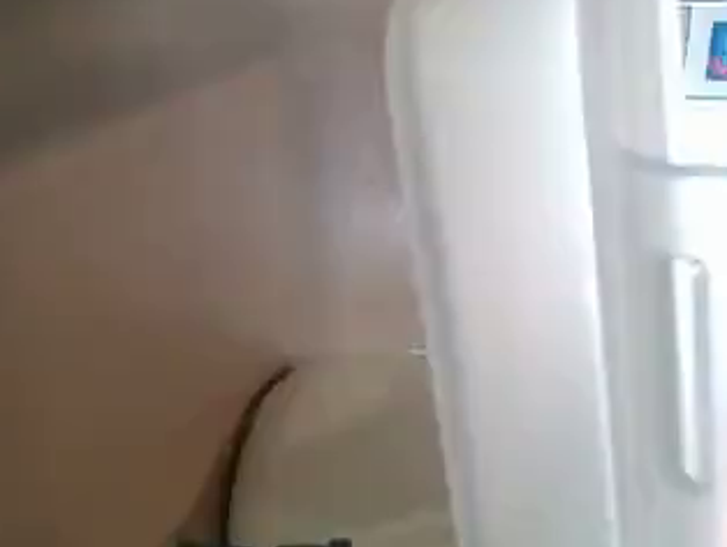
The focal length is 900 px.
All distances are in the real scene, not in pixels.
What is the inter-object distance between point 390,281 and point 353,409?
0.747 feet

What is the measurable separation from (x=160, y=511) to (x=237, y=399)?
0.200 ft

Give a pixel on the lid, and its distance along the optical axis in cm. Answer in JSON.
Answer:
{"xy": [573, 344], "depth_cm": 11.4}

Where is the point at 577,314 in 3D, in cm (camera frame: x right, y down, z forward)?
(2.6, 0.5, 11.2)

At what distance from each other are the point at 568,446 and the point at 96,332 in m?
0.137

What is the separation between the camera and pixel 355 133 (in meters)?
0.441

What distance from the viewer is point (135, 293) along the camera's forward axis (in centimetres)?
23.6

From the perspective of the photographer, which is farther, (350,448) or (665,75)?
(350,448)

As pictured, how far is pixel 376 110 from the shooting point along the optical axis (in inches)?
18.87

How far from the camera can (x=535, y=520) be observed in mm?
125

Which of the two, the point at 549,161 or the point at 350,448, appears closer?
the point at 549,161

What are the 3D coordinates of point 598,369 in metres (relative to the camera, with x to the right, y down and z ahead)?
(0.029, 0.012, 0.113)

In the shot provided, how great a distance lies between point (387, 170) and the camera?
514 millimetres

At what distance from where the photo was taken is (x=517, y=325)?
116mm

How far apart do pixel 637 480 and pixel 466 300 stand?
0.105 ft

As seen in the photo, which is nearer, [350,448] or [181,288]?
[181,288]

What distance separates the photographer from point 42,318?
196 mm

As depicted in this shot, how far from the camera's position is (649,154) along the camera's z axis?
0.335ft
